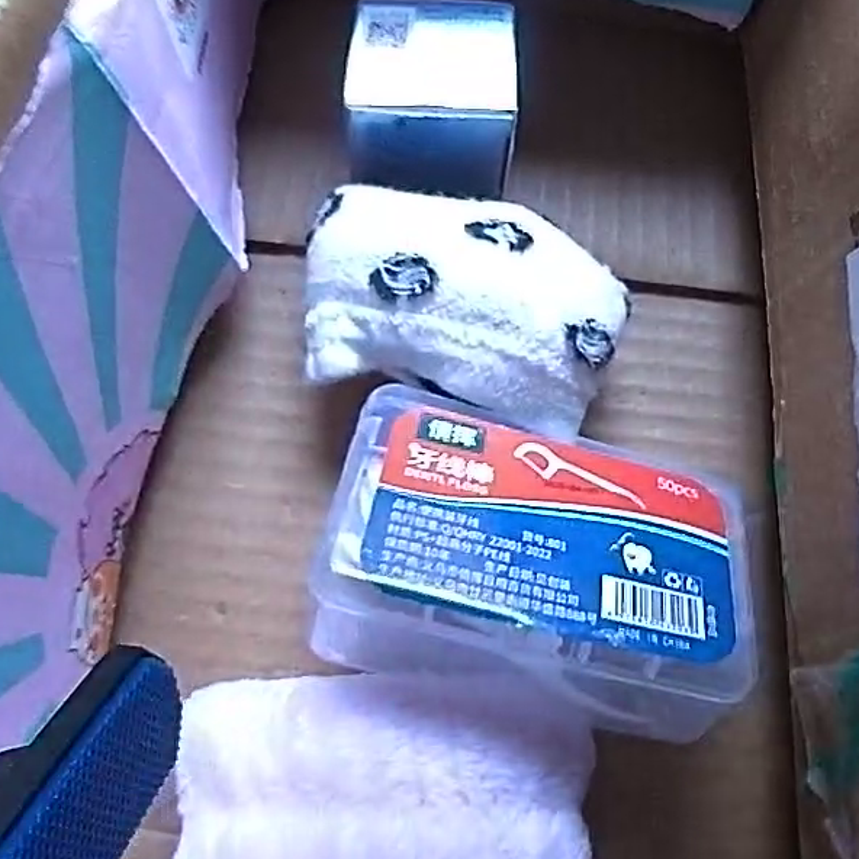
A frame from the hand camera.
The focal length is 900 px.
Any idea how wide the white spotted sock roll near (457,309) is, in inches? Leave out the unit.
1.6

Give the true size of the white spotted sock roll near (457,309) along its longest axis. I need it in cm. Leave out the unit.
6.6

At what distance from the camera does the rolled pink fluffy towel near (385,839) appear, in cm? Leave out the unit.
13.7

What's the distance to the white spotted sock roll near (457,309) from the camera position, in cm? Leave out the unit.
17.2

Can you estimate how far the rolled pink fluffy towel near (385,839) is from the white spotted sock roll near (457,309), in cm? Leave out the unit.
9.9

